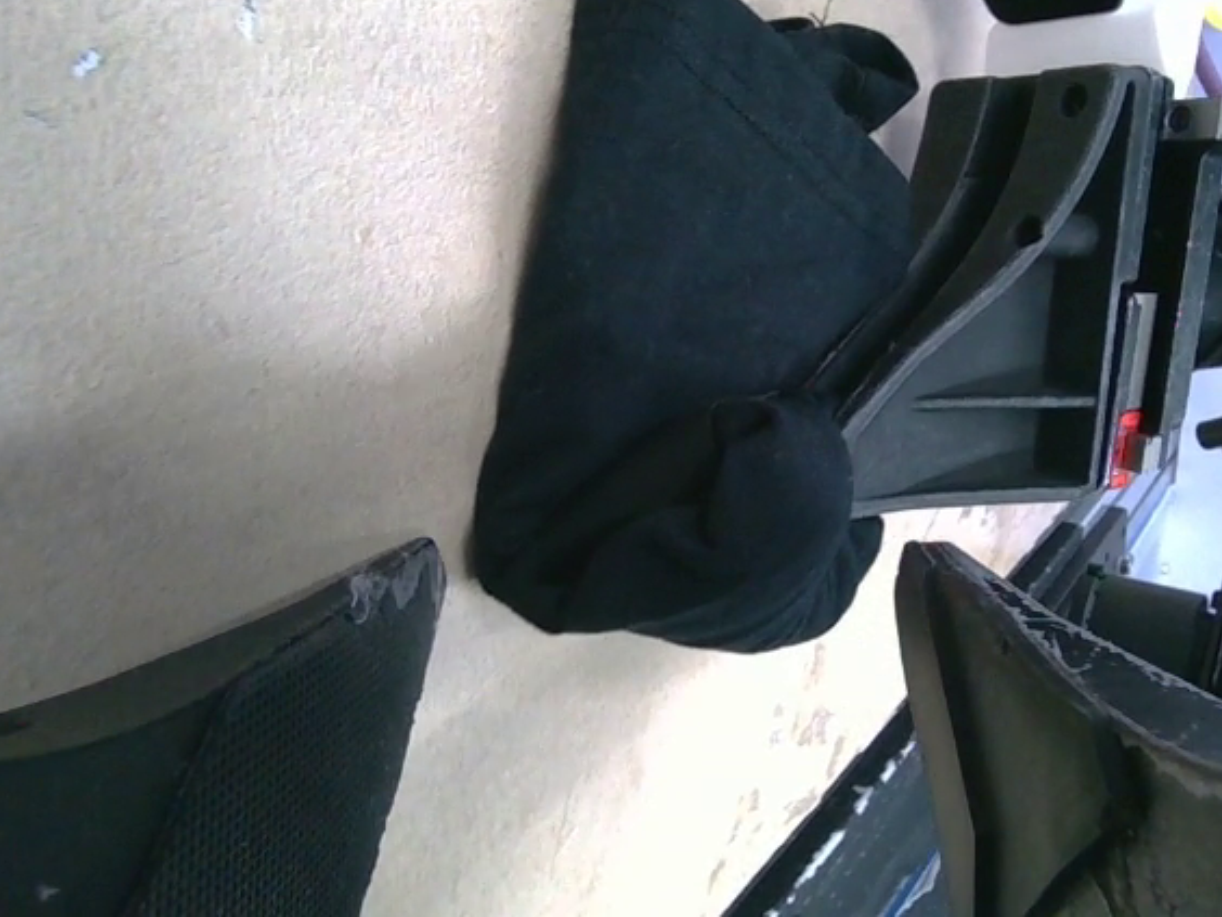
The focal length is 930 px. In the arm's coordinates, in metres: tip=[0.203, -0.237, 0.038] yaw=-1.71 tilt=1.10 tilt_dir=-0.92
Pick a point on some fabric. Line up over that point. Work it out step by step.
Fabric: at (664, 527)
Where the gripper would land: (568, 535)
Gap right in the image ~ 0.012 m
Gap up in the image ~ 0.001 m
Image right, in the arm's axes = (cos(yaw), sin(yaw)) = (cos(-1.71), sin(-1.71)) = (-0.139, -0.990)
Image up, in the arm's axes = (-sin(yaw), cos(yaw)) = (0.990, -0.139)
Move = gap right * image right + gap up * image up = 0.012 * (-0.139, -0.990) + 0.001 * (0.990, -0.139) = (-0.001, -0.012) m
New position = tip + move = (0.203, -0.237) + (-0.001, -0.012) = (0.202, -0.249) m
Length of the move = sqrt((-0.001)**2 + (-0.012)**2) = 0.012 m
Lined up before the move (within 0.02 m)? 0.012 < 0.02, so yes
